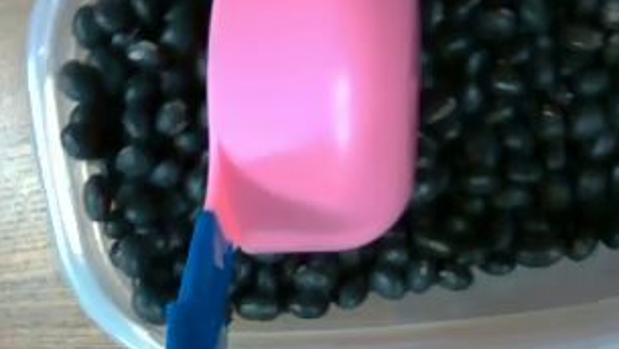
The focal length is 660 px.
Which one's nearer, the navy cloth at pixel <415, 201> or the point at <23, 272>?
not in the image
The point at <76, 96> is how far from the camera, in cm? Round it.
15
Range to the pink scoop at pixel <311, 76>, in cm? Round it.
13
